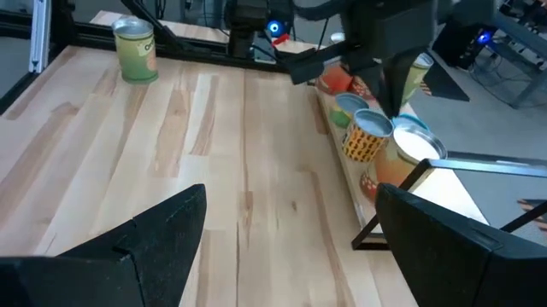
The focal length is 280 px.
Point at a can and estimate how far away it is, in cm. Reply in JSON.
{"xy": [133, 29], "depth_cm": 48.8}
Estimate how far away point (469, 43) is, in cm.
294.6
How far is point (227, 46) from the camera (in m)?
0.642
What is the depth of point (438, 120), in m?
2.202
